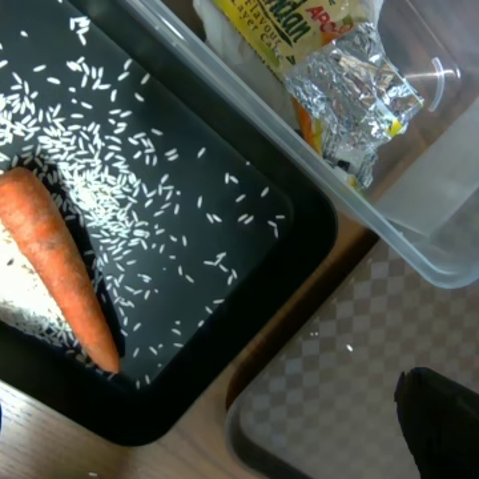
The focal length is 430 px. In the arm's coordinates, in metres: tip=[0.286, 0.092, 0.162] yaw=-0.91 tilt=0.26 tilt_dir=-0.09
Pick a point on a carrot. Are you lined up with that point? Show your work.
Carrot: at (24, 205)
Going straight down, the gripper lands at: (142, 221)
Offset right in the picture ≈ -0.061 m
Offset up in the picture ≈ 0.016 m
Picture right, in the arm's axes = (cos(yaw), sin(yaw)) = (cos(-0.91), sin(-0.91)) = (0.614, -0.790)
Picture up, in the arm's axes = (-sin(yaw), cos(yaw)) = (0.790, 0.614)
Move = offset right · picture right + offset up · picture up = -0.061 · (0.614, -0.790) + 0.016 · (0.790, 0.614) = (-0.025, 0.058) m
New position = tip + move = (0.286, 0.092) + (-0.025, 0.058) = (0.261, 0.150) m
Distance to move = √((-0.025)² + 0.058²) = 0.063 m
Lined up (within 0.02 m)? 0.063 ≥ 0.02, so no
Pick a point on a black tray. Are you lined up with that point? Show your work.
Black tray: at (131, 414)
Going straight down, the gripper lands at: (142, 221)
Offset right in the picture ≈ -0.012 m
Offset up in the picture ≈ -0.124 m
Picture right, in the arm's axes = (cos(yaw), sin(yaw)) = (cos(-0.91), sin(-0.91)) = (0.614, -0.790)
Picture up, in the arm's axes = (-sin(yaw), cos(yaw)) = (0.790, 0.614)
Move = offset right · picture right + offset up · picture up = -0.012 · (0.614, -0.790) + (-0.124) · (0.790, 0.614) = (-0.105, -0.067) m
New position = tip + move = (0.286, 0.092) + (-0.105, -0.067) = (0.181, 0.025) m
Distance to move = √((-0.105)² + (-0.067)²) = 0.125 m
Lined up (within 0.02 m)? 0.125 ≥ 0.02, so no
